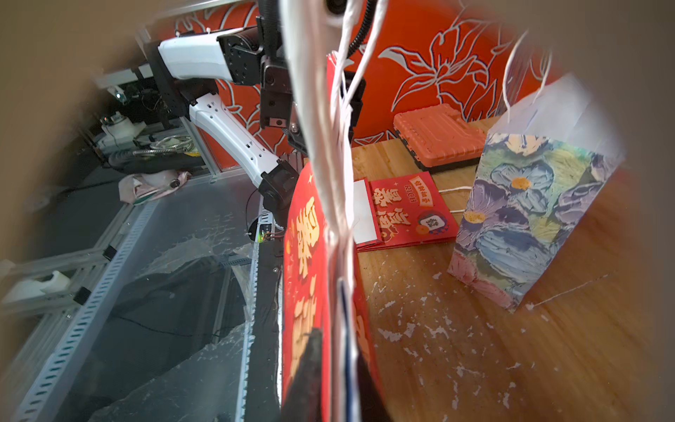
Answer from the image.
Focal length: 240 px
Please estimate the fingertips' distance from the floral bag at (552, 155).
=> 29.4 cm away.
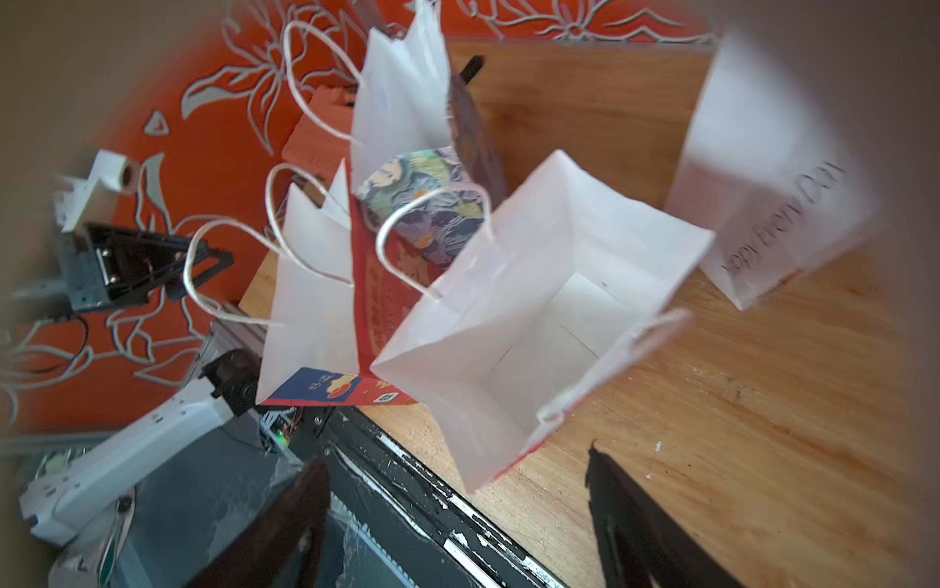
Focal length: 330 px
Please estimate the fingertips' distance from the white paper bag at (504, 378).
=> 39.4 cm away.
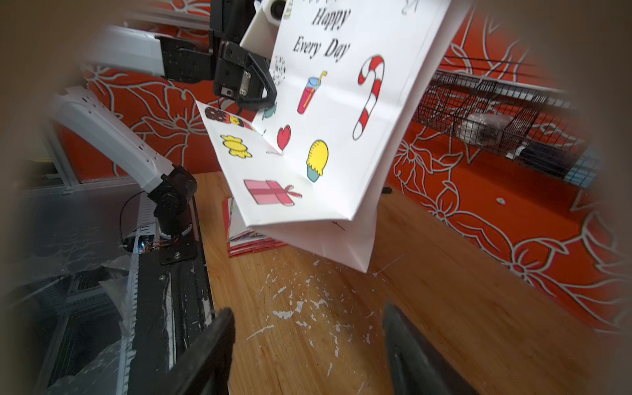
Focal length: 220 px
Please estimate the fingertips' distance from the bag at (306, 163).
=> 11.9 cm away.
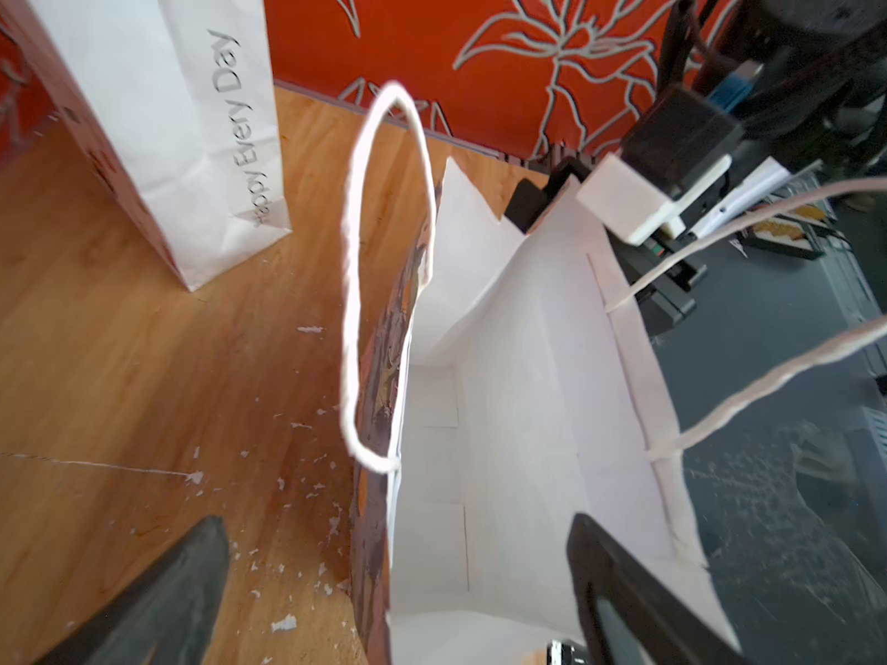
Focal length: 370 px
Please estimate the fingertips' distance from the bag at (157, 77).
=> 32.0 cm away.
